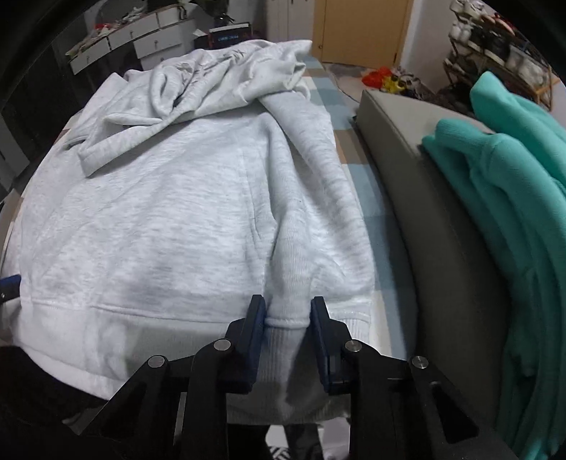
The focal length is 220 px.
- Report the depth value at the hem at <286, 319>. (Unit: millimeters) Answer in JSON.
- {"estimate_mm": 107}
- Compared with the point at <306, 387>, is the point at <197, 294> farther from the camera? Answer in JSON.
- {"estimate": true}
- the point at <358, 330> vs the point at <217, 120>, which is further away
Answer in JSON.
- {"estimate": "point at <217, 120>"}
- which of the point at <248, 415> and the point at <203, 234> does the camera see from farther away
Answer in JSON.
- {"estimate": "point at <203, 234>"}
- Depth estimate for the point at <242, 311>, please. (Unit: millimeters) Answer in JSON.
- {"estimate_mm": 118}
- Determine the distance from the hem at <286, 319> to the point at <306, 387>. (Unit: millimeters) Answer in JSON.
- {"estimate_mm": 39}
